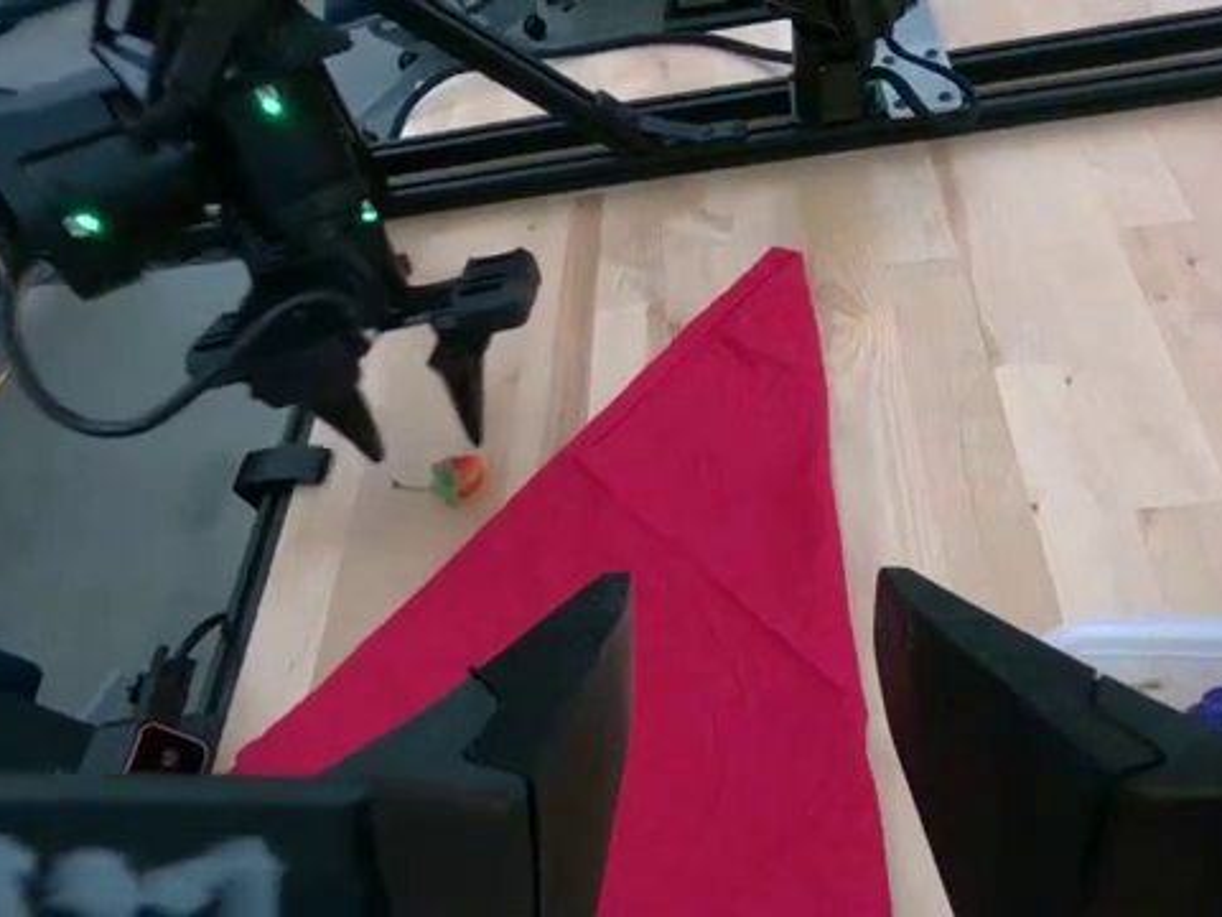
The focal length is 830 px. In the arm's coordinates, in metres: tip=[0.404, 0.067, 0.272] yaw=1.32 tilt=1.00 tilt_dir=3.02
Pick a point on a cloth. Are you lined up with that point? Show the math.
Cloth: at (683, 495)
Spot straight below the gripper: (837, 908)
Gap right in the image ~ -0.059 m
Gap up in the image ~ 0.200 m
Image right, in the arm's axes = (cos(yaw), sin(yaw)) = (cos(1.32), sin(1.32)) = (0.248, 0.969)
Image up, in the arm's axes = (-sin(yaw), cos(yaw)) = (-0.969, 0.248)
Move = gap right * image right + gap up * image up = -0.059 * (0.248, 0.969) + 0.200 * (-0.969, 0.248) = (-0.208, -0.008) m
New position = tip + move = (0.404, 0.067) + (-0.208, -0.008) = (0.196, 0.059) m
Distance to move = sqrt((-0.208)**2 + (-0.008)**2) = 0.208 m
Lined up (within 0.02 m)? 0.208 >= 0.02, so no
